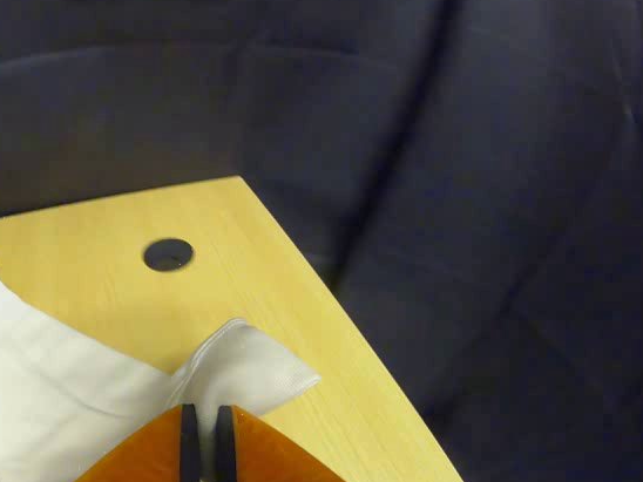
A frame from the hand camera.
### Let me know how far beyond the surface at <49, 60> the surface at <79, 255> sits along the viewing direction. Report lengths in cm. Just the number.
8.8

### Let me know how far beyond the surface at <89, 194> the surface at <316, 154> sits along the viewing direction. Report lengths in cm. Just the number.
9.7

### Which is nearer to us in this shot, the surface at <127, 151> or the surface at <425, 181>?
surface at <127, 151>

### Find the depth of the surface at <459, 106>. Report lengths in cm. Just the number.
42.4

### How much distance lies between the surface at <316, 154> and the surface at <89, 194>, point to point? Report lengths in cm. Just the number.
31.0

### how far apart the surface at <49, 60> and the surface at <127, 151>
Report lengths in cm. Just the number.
16.3

